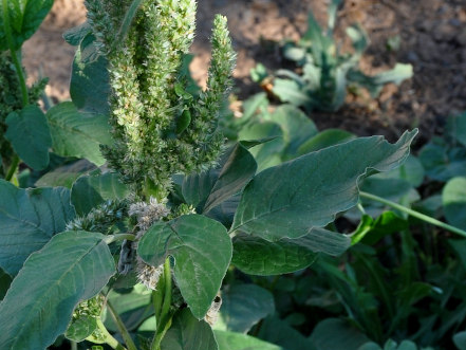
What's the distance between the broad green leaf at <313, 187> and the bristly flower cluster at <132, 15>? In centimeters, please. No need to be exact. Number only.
11
